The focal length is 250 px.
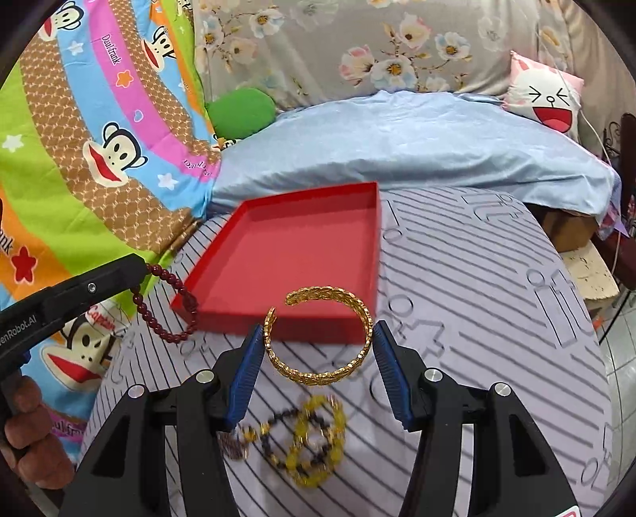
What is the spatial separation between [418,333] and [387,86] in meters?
1.20

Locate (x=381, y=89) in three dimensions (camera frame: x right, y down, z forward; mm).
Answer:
(308, -830, 970)

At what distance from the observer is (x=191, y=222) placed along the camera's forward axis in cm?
54.8

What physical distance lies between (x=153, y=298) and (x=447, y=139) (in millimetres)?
708

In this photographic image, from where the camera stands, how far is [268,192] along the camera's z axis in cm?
55.5

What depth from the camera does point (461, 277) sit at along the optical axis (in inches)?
9.65

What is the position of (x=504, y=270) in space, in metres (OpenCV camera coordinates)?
(0.220, 0.011, 0.230)

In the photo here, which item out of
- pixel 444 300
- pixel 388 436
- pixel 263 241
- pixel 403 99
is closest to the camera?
pixel 388 436

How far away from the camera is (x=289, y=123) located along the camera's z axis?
0.95 metres

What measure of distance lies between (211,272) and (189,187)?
0.38 metres

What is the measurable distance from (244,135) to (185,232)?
2.288 feet

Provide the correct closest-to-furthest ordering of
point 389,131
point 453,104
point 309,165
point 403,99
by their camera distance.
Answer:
point 309,165 → point 389,131 → point 453,104 → point 403,99

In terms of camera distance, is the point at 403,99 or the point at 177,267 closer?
the point at 177,267

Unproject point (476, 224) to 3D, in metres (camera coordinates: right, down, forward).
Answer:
(0.225, -0.051, 0.298)

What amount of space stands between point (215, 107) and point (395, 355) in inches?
49.07

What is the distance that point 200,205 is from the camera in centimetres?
56.5

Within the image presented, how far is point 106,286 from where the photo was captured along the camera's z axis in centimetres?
9.6

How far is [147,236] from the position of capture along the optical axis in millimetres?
468

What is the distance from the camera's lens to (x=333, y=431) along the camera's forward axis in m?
0.17

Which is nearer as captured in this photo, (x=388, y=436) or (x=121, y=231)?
(x=388, y=436)

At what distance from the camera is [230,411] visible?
0.213 feet

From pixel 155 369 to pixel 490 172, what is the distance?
0.69 m

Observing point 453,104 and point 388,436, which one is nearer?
point 388,436
